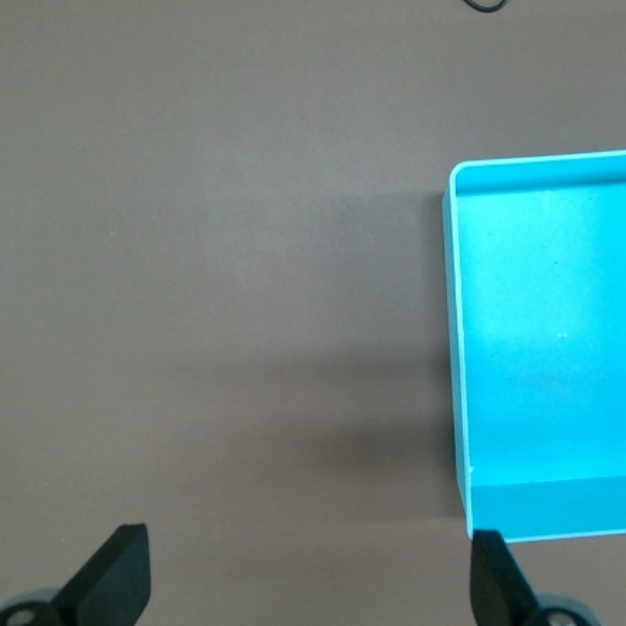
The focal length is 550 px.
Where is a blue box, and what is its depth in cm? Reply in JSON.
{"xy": [601, 268], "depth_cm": 53.6}
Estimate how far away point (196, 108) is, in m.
0.519
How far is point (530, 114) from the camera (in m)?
0.518
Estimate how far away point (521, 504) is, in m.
0.531
